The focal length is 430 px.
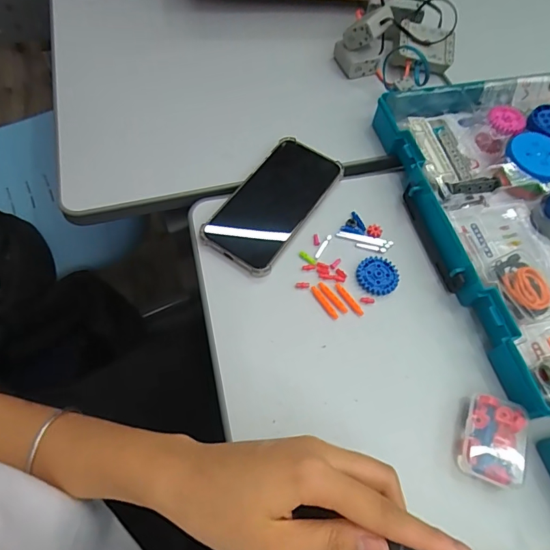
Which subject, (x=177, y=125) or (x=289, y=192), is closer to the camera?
(x=289, y=192)

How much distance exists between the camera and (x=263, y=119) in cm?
79.7

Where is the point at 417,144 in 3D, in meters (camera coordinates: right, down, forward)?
(0.155, -0.143, 0.462)

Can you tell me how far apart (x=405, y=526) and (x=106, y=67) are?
2.642 feet

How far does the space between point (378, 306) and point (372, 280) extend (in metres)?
0.026

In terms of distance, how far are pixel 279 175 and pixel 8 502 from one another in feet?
1.167

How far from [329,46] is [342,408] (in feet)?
1.579

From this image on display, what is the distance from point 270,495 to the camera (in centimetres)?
23.7

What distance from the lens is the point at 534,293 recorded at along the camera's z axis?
384 millimetres

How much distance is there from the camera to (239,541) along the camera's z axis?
0.785ft

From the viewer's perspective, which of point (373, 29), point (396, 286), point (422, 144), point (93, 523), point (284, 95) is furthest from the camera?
point (284, 95)

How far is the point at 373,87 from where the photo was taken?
0.568m

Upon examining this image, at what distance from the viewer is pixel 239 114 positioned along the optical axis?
2.549 feet

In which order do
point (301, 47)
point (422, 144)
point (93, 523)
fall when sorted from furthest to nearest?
point (301, 47)
point (422, 144)
point (93, 523)

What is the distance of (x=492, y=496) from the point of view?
341mm

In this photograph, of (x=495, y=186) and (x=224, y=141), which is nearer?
(x=495, y=186)

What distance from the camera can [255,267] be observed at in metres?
0.412

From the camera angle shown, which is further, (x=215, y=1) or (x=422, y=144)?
(x=215, y=1)

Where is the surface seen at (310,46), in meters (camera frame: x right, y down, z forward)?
(0.051, -0.327, 0.595)

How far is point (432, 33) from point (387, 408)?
1.624 feet

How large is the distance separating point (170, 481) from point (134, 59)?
67.7cm

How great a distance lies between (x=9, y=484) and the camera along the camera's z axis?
25.0 cm

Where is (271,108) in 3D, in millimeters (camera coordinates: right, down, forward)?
(-7, -304, 764)
